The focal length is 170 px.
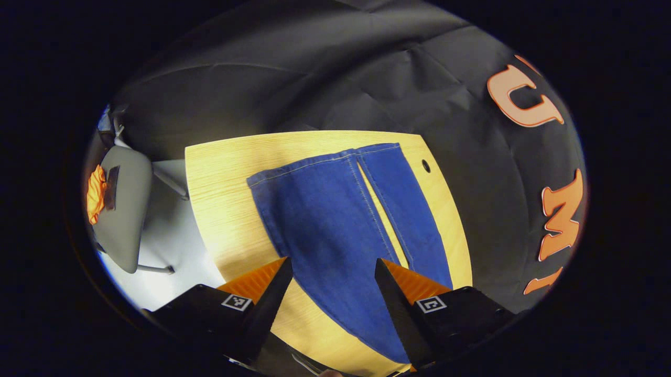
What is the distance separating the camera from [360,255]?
0.254 m

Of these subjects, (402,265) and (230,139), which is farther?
(402,265)

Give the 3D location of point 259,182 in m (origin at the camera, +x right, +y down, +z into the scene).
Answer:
(-0.103, -0.017, 0.208)

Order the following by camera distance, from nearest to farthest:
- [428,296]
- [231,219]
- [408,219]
[428,296] < [231,219] < [408,219]

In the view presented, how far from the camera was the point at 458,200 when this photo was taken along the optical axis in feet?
2.019

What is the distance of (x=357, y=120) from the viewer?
747 mm

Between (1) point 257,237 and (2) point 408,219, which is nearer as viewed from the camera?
(1) point 257,237

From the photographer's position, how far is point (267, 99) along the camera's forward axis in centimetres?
55.3

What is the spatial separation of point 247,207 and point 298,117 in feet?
2.559

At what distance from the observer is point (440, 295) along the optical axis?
0.216ft

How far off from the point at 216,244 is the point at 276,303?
115 mm

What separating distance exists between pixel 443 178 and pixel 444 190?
0.252 ft

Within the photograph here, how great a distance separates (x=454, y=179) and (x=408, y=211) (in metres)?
0.438

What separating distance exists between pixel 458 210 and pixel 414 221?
0.451 metres

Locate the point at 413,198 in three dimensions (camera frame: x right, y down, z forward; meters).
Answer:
(0.203, 0.015, 0.406)

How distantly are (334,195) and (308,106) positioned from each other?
2.271 feet

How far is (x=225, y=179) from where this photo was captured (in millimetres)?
183

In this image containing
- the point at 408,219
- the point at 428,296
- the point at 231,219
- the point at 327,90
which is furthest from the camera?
the point at 327,90

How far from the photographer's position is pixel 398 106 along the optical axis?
2.063ft

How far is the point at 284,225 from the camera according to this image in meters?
0.209

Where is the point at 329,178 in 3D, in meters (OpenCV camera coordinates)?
(-0.010, -0.029, 0.277)

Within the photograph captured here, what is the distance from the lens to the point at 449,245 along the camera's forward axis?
0.467 meters

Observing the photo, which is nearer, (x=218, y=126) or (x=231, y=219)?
(x=231, y=219)
